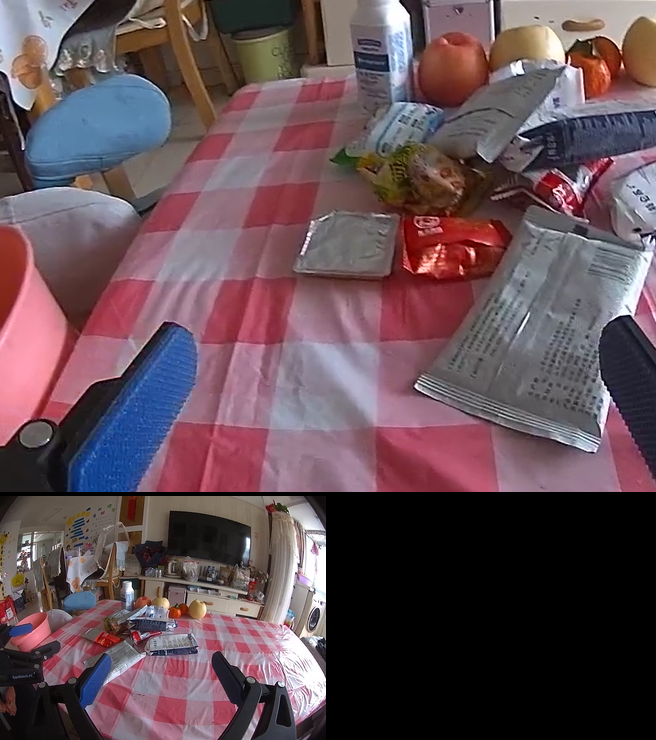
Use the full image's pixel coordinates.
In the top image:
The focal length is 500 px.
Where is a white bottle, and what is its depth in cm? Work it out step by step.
Location: (380, 47)
Edge pixels: (352, 50), (412, 42)
Apparent size = √((412 − 352)² + (50 − 42)²) = 61 px
Actual size ≈ 5.9 cm
Distance = focal length × actual size / apparent size = 500 × 5.9 / 61 = 48.4 cm
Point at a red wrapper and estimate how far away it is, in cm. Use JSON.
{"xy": [449, 246], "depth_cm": 30.4}
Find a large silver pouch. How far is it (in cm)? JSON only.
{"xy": [533, 335], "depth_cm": 24.8}
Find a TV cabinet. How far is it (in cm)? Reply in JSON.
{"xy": [562, 7], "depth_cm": 144.8}
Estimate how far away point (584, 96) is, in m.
0.49
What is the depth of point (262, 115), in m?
0.54
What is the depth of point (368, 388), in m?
0.24
